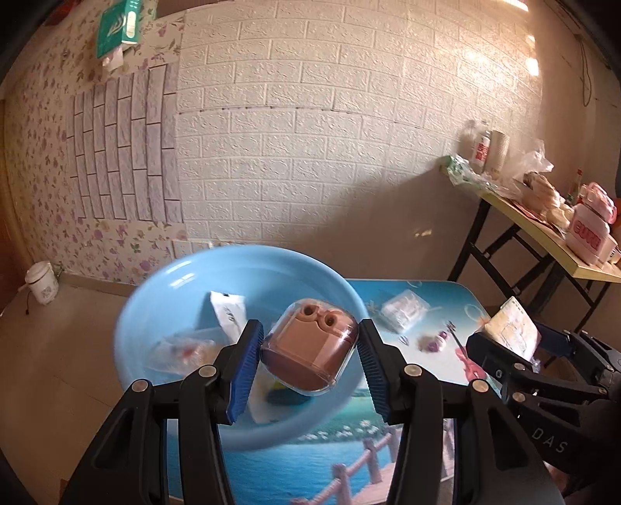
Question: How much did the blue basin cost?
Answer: I can't tell the basin's price from a photo.

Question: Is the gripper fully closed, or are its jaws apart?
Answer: Jaws apart, around an object

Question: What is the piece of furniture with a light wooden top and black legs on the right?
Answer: It is a table.

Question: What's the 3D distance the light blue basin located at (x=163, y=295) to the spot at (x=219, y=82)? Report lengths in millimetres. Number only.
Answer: 652

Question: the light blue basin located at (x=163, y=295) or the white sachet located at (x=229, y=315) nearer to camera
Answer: light blue basin

